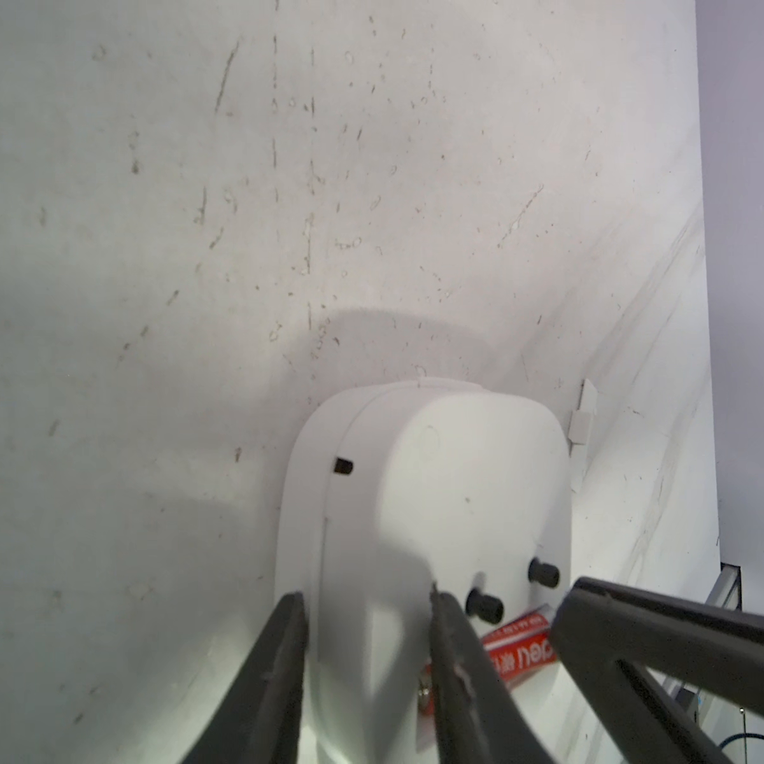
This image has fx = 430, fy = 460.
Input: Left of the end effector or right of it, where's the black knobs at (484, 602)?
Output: right
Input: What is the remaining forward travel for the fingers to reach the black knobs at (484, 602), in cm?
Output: 0.8
